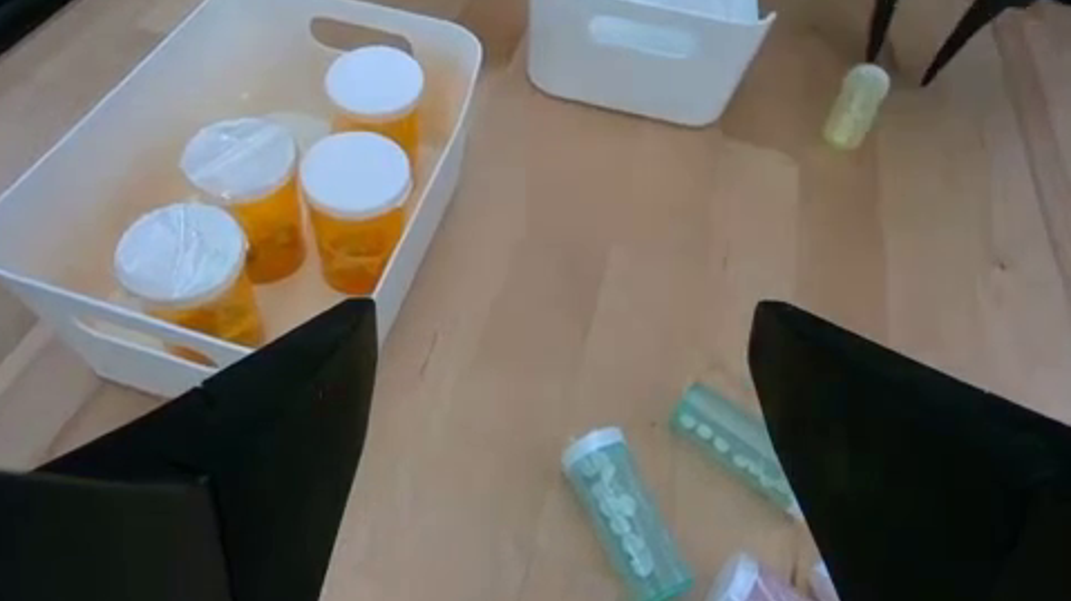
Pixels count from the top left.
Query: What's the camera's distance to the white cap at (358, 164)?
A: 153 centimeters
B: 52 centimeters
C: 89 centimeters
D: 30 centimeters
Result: D
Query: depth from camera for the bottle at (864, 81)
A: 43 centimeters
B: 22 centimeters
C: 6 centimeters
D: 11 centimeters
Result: A
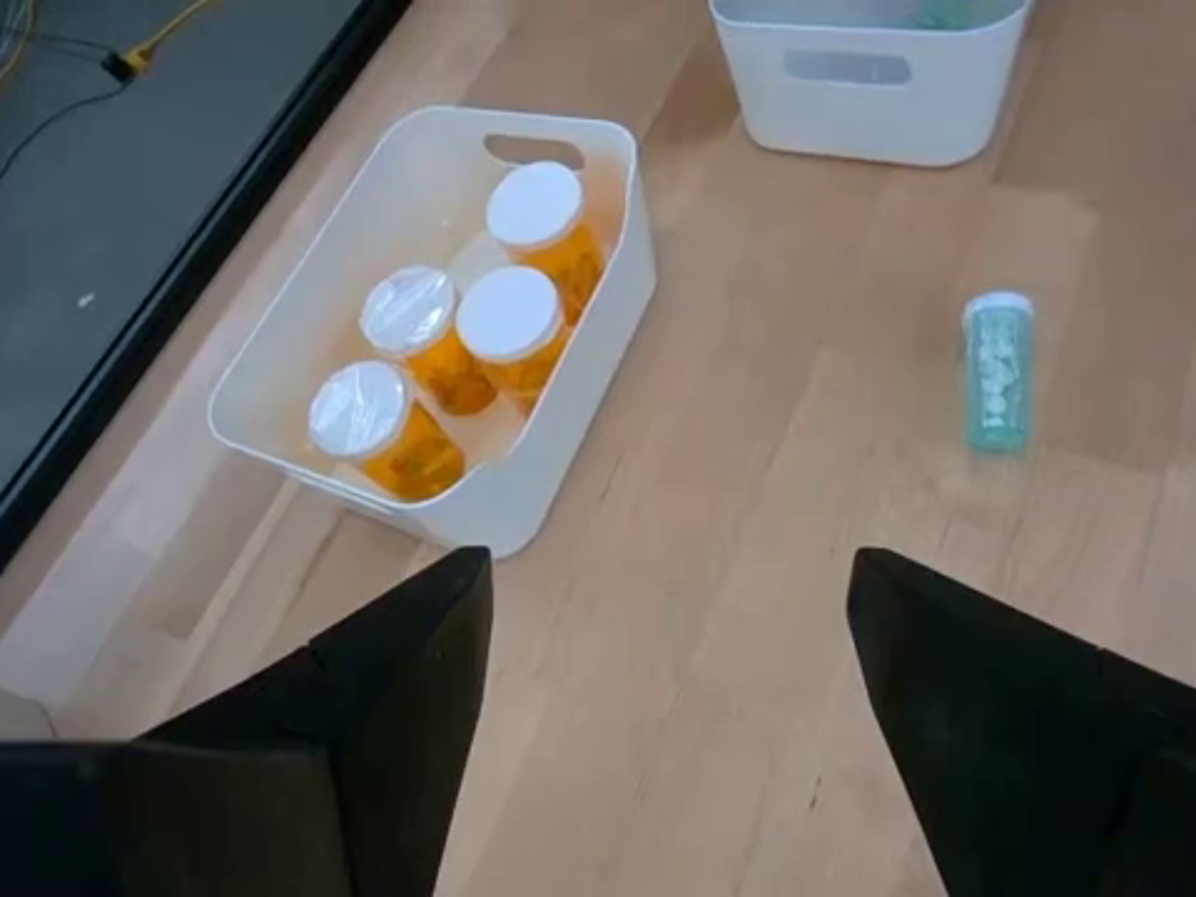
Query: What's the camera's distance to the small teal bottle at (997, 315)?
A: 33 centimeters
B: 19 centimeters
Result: A
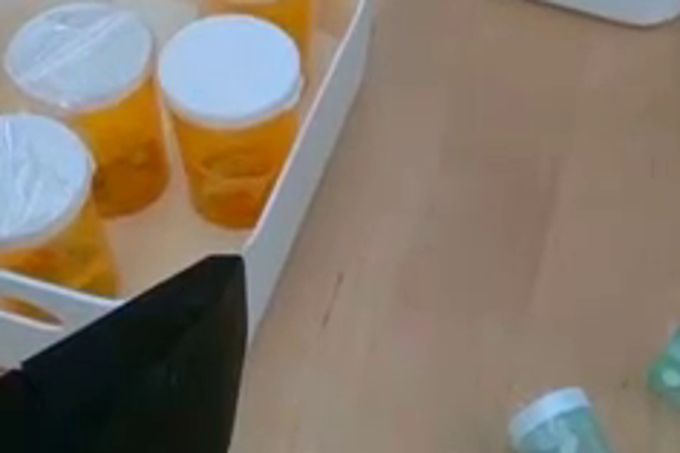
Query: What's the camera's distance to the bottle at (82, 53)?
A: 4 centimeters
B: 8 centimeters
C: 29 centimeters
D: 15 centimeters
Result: C
